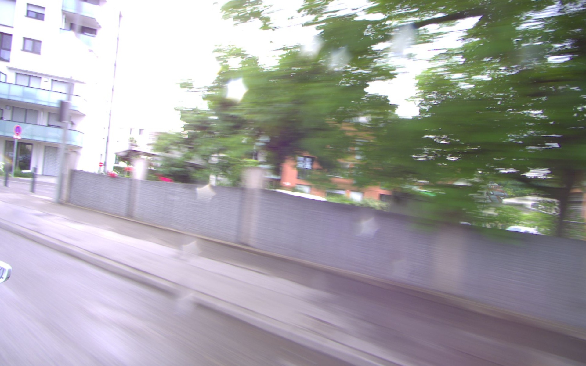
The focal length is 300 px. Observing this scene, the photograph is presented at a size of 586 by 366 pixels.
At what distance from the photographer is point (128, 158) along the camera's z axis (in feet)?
32.2

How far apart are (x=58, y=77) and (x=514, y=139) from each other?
1352 inches

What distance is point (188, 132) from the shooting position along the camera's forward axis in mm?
9287

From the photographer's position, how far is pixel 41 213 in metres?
7.33

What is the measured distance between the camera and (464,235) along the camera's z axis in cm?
458

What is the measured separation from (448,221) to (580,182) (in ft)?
7.36

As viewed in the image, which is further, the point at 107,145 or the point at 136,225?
the point at 107,145

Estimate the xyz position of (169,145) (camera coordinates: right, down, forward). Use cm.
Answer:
(-363, -129, 875)

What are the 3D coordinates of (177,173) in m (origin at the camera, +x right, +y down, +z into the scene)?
(-3.83, -0.55, 9.86)

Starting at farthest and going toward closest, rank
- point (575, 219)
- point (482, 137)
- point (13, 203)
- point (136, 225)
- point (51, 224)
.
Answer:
point (13, 203), point (136, 225), point (51, 224), point (575, 219), point (482, 137)

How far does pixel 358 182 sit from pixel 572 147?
8.96 ft

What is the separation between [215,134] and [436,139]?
19.1 feet

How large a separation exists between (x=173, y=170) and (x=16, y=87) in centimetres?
2495

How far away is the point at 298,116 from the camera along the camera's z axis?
5.57m

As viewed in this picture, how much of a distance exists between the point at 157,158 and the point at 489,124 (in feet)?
30.9

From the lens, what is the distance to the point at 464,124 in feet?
12.2

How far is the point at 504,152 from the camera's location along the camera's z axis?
381 centimetres

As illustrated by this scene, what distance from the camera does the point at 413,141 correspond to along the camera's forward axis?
14.7 ft

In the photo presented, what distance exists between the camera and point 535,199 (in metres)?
4.97

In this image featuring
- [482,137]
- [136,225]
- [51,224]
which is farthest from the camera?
[136,225]

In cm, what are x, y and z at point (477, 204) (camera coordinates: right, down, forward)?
(256, 18, 422)

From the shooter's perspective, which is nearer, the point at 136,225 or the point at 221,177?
the point at 136,225

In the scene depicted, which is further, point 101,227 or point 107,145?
point 107,145
